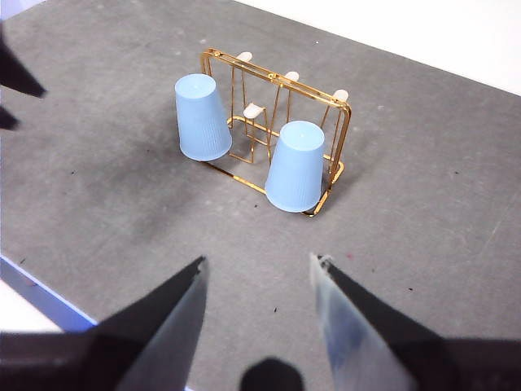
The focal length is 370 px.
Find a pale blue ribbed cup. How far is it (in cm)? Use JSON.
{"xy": [205, 138], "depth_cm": 52.6}
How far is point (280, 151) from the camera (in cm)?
46.4
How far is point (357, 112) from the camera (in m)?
0.699
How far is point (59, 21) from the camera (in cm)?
83.2
